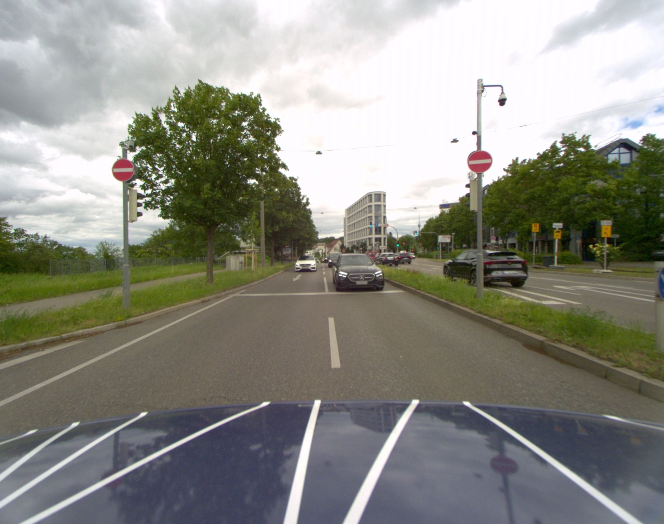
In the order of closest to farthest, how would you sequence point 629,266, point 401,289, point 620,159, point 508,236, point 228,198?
point 401,289 < point 228,198 < point 629,266 < point 620,159 < point 508,236

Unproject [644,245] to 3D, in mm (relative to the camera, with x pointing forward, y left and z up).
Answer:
(30753, -31216, 1693)

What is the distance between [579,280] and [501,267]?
9.18 metres

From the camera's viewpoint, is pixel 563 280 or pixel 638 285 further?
pixel 563 280

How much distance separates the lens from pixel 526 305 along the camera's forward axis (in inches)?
341

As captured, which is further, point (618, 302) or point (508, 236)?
point (508, 236)

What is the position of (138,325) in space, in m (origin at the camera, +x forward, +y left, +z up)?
(6.59, 4.58, -1.48)

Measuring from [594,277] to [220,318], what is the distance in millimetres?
18911

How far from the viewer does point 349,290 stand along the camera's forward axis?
12.7m

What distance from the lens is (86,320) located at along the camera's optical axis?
6200 millimetres

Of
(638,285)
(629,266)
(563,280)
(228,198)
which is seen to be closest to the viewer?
(228,198)

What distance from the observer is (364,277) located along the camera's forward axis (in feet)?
39.8

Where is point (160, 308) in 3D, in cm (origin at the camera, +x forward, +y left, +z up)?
(786, 482, -130)

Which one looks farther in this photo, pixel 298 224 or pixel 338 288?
pixel 298 224

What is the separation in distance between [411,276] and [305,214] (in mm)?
17174

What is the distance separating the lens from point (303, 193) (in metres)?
28.4

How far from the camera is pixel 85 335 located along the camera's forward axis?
5641 millimetres

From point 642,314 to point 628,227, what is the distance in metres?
34.5

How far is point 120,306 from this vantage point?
7647mm

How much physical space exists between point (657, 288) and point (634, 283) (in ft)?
46.8

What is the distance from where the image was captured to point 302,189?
98.5 feet

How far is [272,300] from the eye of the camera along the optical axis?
10397 mm

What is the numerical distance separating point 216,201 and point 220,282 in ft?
17.0
